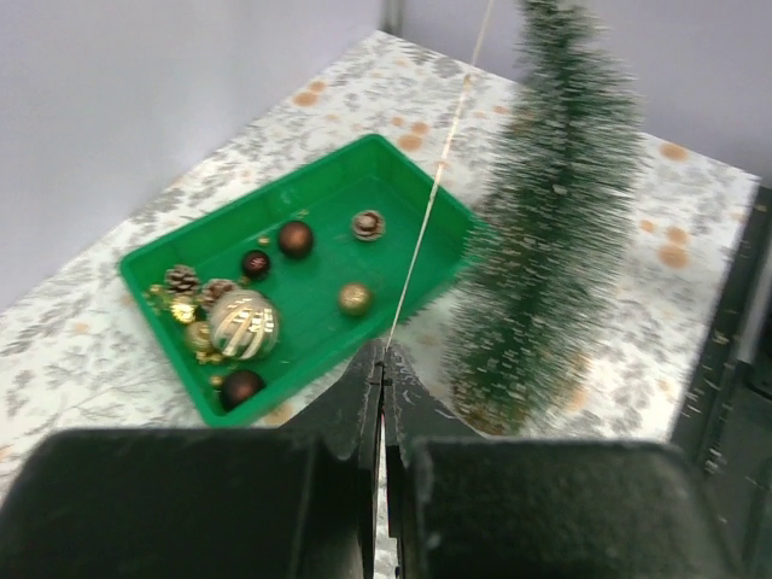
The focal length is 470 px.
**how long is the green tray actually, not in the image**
Probably 0.364 meters.

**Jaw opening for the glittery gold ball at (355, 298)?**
Roughly 0.038 meters.

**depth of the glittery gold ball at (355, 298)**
0.529 meters from the camera.

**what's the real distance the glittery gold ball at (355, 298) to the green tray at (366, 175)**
About 0.228 meters apart.

